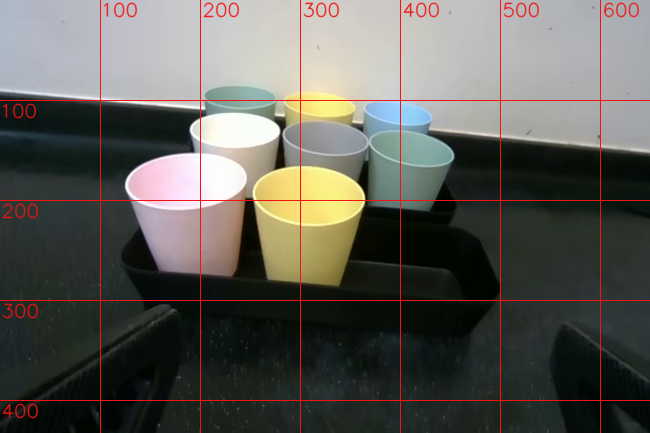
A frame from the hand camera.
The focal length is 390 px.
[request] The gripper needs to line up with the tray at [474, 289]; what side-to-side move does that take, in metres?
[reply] right 0.09 metres
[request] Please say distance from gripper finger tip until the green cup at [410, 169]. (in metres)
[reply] 0.24 metres
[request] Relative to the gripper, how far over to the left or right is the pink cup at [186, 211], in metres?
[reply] left 0.10 metres
